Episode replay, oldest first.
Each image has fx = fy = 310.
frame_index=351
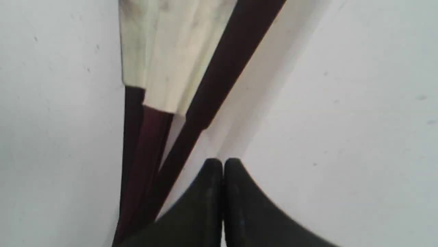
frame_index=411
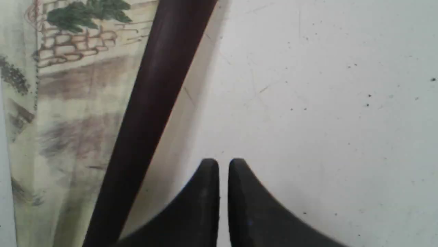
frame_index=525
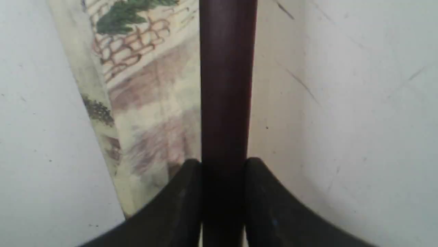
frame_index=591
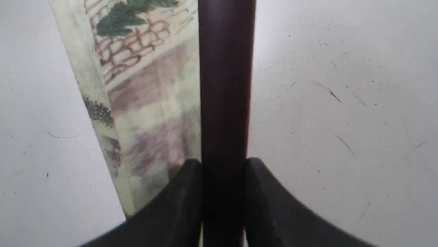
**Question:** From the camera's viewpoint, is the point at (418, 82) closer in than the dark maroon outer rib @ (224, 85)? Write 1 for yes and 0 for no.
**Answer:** 0

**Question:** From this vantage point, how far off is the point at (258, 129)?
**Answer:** Looks like 0.227 m.

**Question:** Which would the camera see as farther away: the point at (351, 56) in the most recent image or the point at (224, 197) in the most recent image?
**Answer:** Looks like the point at (351, 56) in the most recent image.

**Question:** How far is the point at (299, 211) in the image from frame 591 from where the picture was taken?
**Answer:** The camera is 0.075 m from the point at (299, 211) in the image from frame 591.

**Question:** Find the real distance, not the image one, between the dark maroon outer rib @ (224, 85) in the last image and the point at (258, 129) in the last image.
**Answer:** ~0.138 m

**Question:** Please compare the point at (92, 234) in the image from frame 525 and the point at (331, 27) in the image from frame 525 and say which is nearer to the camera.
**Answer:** The point at (331, 27) in the image from frame 525 is closest.

